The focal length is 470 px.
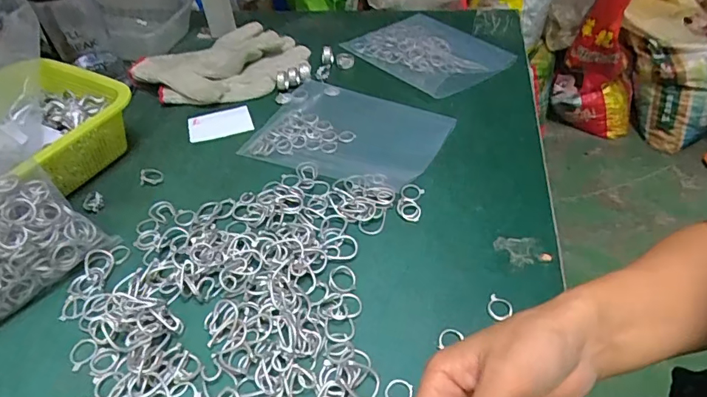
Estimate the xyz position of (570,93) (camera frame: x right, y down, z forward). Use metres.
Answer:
(0.743, -0.362, 1.619)

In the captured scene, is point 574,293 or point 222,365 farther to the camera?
point 222,365

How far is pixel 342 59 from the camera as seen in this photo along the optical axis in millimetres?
640

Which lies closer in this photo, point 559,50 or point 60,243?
point 60,243

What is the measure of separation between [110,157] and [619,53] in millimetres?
1440

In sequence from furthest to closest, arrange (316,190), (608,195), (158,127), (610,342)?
(608,195) → (158,127) → (316,190) → (610,342)

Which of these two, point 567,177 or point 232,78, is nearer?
point 232,78

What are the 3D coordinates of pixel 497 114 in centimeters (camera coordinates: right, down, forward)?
(16.0, -9.4, 52.6)

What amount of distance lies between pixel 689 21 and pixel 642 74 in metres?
0.20

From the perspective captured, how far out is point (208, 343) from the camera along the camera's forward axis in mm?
356

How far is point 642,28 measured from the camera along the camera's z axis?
4.765 feet

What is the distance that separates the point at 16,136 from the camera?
0.48 m

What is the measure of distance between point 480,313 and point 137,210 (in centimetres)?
34.1

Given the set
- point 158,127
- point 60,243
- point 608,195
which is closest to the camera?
point 60,243

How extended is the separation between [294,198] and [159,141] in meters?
0.21

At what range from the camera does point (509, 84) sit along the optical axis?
22.13 inches

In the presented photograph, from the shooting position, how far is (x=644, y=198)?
1424mm

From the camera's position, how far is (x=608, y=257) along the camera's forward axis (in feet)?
4.28

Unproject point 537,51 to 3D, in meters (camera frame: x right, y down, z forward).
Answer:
(0.603, -0.484, 1.549)

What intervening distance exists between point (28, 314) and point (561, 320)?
1.340 feet

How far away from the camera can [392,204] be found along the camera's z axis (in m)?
0.44

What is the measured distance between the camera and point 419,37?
2.171ft

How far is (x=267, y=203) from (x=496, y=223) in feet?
0.70
